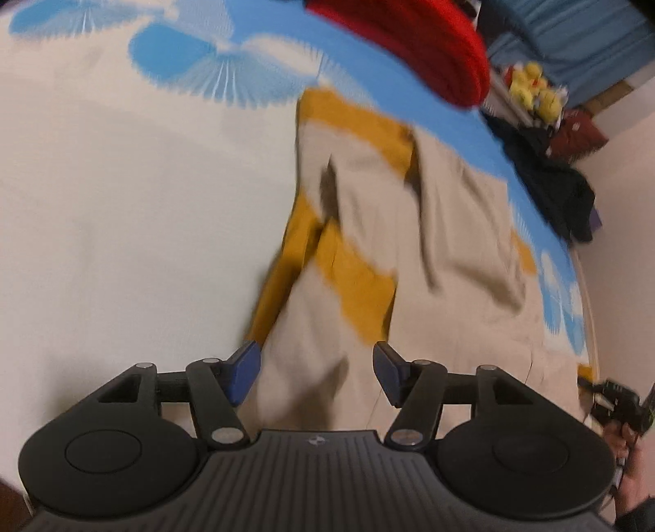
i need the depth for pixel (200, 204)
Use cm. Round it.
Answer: Approximately 23 cm.
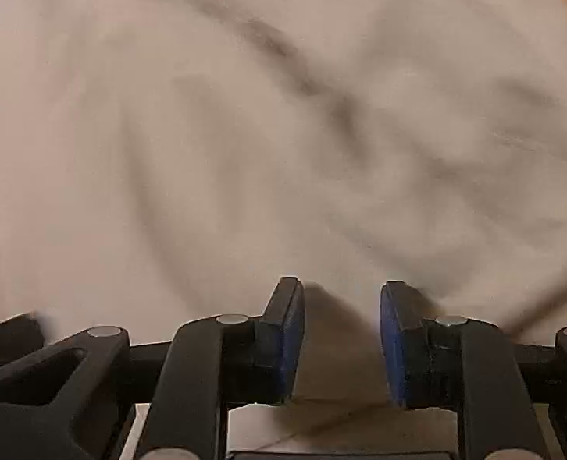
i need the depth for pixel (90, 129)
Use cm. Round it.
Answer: Approximately 27 cm.
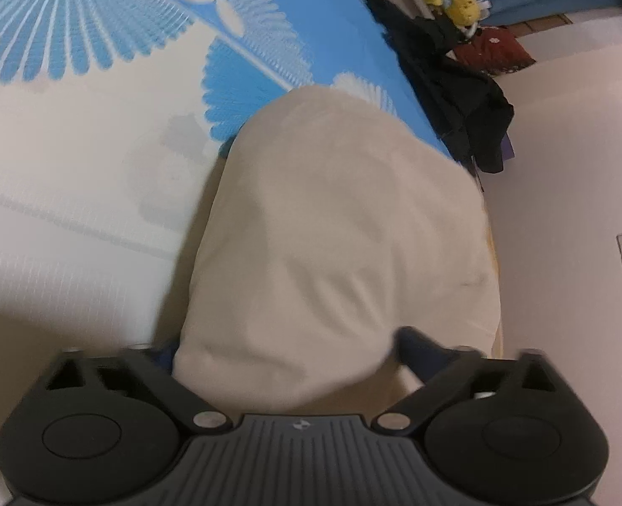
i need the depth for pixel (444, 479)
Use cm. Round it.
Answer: Approximately 4 cm.
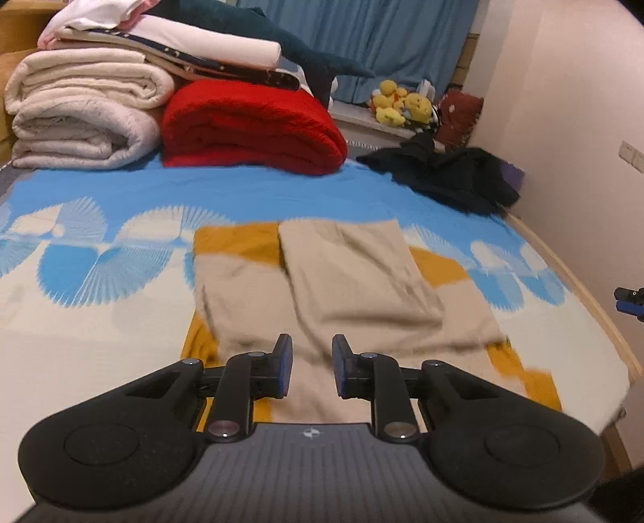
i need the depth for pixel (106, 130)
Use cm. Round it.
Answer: Approximately 60 cm.
